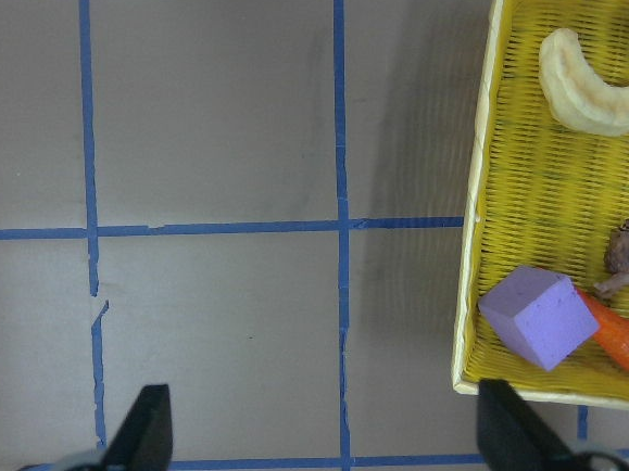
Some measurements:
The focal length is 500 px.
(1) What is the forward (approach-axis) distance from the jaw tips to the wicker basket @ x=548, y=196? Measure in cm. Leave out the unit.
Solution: 32.7
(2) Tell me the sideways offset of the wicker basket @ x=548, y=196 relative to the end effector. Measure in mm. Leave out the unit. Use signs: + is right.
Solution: 241
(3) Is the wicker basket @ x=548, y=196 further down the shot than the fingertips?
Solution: no
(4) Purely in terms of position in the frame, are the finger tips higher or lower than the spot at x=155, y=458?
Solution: higher
